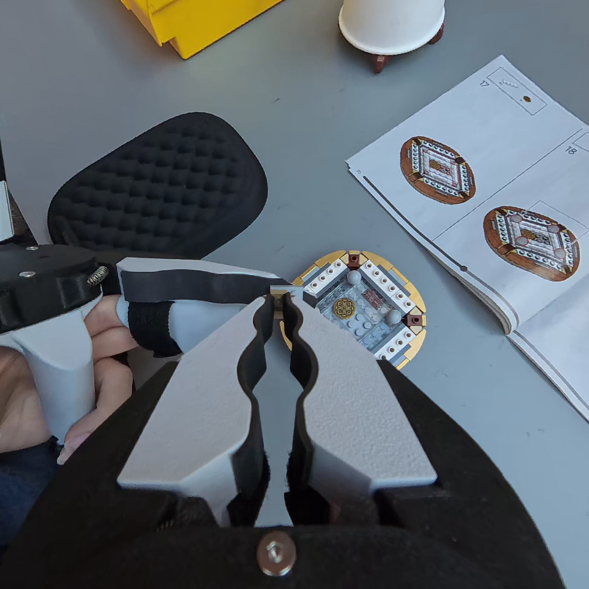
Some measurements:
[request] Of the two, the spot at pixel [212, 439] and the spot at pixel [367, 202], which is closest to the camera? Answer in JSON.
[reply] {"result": "spot at pixel [212, 439]"}
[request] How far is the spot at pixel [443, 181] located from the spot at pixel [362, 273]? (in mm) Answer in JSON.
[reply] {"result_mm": 115}
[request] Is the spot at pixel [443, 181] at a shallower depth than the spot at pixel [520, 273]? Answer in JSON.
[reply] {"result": false}
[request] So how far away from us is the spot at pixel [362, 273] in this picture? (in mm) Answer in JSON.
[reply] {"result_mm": 251}
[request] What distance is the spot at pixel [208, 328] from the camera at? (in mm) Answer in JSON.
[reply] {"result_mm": 171}
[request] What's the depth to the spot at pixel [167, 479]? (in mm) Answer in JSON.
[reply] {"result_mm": 60}
